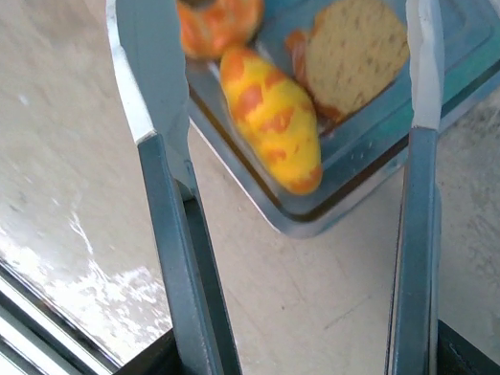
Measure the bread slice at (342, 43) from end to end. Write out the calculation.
Real size: about 8.5 cm
Edge pixels: (317, 13), (381, 91)
Size in pixels = sqrt((381 - 317)^2 + (91 - 13)^2) = 101 px
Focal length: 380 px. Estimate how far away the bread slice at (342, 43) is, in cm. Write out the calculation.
Depth = focal length * real size / size in pixels = 380 * 8.5 / 101 = 32.0 cm
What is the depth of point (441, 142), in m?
0.367
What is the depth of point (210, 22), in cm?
28.8
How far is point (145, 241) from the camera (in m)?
0.295
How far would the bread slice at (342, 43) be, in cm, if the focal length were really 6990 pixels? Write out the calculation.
Depth = focal length * real size / size in pixels = 6990 * 8.5 / 101 = 588.3 cm
